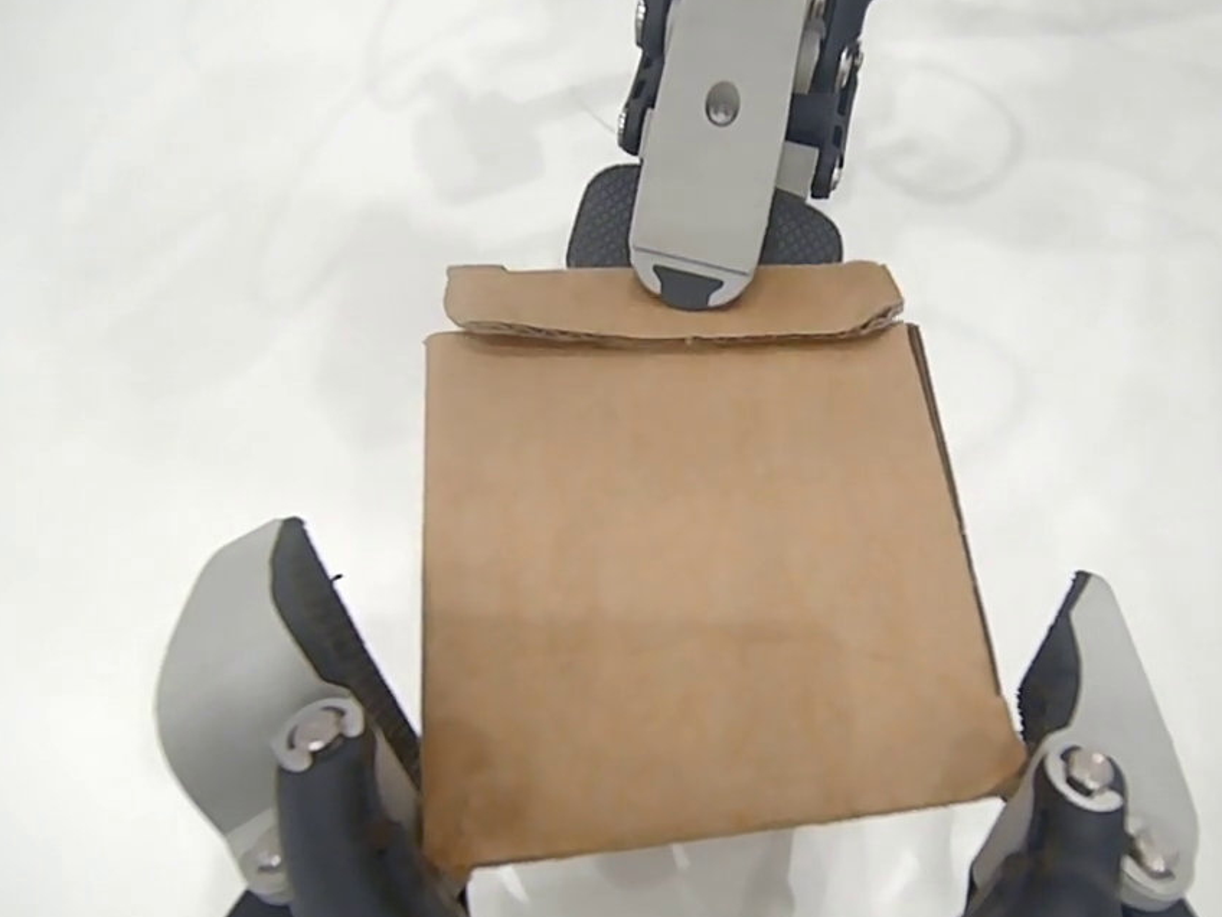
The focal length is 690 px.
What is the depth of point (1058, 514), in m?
0.204
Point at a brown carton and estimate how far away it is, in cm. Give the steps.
Pixel: (699, 596)
Edge pixels: (424, 570), (969, 562)
Size in the image = √((969 - 424)² + (570 - 562)²) = 545 px
Actual size ≈ 8.2 cm
Distance = focal length · actual size / size in the image = 690 · 8.2 / 545 = 10.4 cm
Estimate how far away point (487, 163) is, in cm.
22.6
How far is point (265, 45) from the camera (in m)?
0.236
